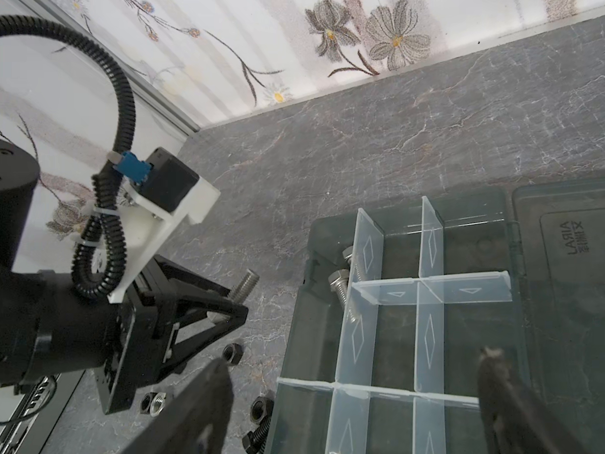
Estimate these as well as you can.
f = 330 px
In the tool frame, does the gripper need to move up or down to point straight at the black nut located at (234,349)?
down
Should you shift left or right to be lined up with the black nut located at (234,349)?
left
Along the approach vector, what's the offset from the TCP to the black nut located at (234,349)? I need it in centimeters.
20.3
